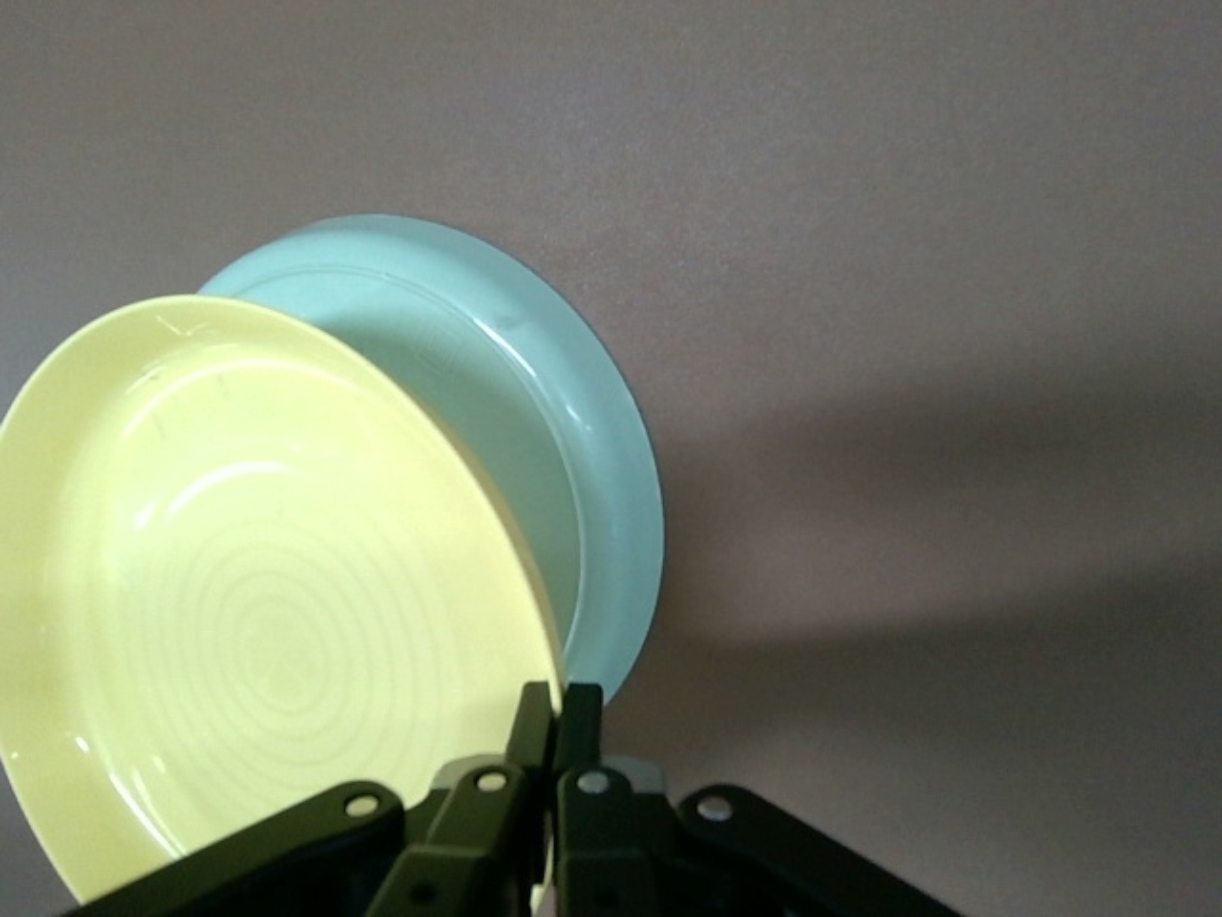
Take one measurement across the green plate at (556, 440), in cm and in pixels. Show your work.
Real size ≈ 15.1 cm
Edge pixels: (315, 225), (658, 587)
Apparent size = √((658 − 315)² + (587 − 225)²) = 499 px
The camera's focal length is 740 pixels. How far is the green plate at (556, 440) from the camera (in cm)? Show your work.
Distance = focal length × real size / apparent size = 740 × 15.1 / 499 = 22.4 cm
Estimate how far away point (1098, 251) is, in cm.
16.6
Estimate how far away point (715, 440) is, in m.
0.200
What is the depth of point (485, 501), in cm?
15.1
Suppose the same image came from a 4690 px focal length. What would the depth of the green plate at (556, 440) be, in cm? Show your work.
Distance = focal length × real size / apparent size = 4690 × 15.1 / 499 = 141.9 cm
